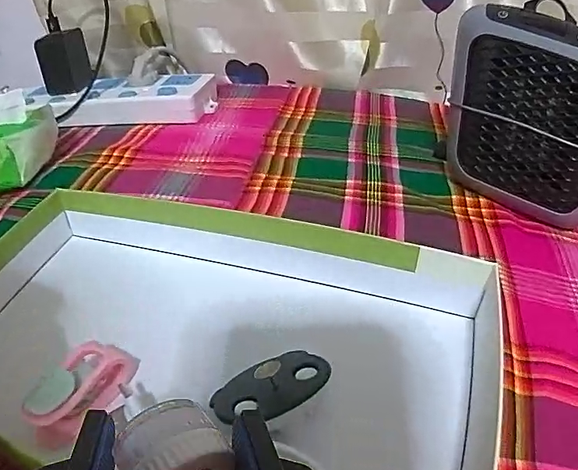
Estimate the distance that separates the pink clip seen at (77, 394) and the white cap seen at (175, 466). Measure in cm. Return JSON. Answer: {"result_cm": 8.6}
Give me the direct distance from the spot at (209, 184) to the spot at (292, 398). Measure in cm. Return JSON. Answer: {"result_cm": 20.2}
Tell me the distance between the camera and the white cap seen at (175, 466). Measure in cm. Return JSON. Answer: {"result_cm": 9.5}
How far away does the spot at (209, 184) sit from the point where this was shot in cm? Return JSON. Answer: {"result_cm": 33.2}
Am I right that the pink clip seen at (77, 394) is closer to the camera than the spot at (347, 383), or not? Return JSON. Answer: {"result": true}
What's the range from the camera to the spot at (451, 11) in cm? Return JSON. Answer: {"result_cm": 40.7}
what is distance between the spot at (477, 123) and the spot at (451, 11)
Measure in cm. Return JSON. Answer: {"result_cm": 17.8}
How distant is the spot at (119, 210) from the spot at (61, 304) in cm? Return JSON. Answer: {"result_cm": 6.2}
